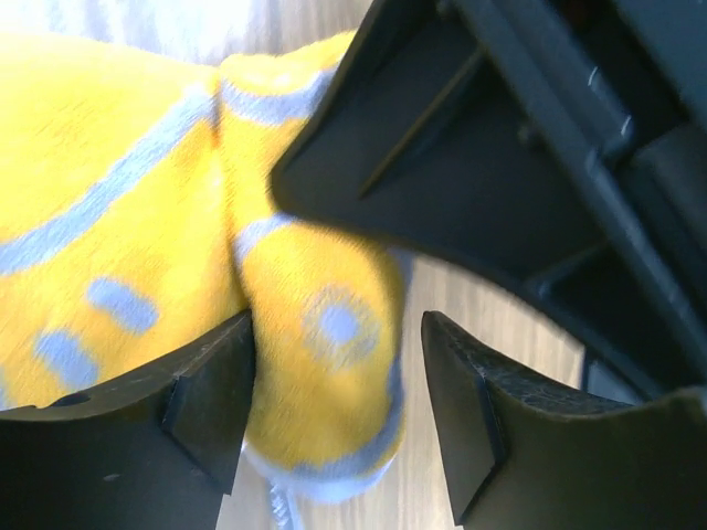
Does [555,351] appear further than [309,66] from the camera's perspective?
Yes

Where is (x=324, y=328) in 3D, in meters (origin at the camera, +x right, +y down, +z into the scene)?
(-0.009, 0.016, 0.119)

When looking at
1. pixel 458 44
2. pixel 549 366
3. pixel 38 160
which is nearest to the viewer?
pixel 458 44

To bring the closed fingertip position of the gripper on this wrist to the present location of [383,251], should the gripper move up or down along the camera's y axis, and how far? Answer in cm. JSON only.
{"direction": "up", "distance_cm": 2.2}

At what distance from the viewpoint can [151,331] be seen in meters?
0.13

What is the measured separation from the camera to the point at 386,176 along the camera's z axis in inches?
4.03

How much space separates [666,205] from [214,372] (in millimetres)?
96

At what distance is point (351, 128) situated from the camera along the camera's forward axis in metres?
0.11

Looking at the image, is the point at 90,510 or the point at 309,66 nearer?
the point at 90,510

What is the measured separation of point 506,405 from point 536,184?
41 mm

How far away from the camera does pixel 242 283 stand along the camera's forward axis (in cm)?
13.9

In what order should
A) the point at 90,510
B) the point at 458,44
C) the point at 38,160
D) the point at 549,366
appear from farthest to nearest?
the point at 549,366 > the point at 38,160 > the point at 458,44 > the point at 90,510

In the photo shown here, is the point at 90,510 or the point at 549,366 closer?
the point at 90,510

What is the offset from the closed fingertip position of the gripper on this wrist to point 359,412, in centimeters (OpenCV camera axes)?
(0.7, 2.7, -1.9)

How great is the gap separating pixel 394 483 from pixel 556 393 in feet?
0.51

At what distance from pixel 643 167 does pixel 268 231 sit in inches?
3.56

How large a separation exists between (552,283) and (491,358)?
0.091 feet

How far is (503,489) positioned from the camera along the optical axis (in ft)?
0.23

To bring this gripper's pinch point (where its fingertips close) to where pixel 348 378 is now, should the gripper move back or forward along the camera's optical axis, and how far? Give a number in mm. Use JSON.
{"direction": "back", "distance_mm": 23}

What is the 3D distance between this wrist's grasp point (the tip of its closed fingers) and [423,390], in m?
0.08

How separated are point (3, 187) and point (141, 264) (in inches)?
1.48

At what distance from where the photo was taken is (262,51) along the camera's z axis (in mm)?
141

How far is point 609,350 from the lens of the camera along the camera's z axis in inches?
2.86

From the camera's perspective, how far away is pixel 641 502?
1.63 inches

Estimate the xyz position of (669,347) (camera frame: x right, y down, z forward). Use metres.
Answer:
(0.052, 0.013, 0.070)

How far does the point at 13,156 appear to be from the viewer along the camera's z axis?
0.11m

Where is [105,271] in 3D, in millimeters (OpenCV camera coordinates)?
(-72, 0, 123)
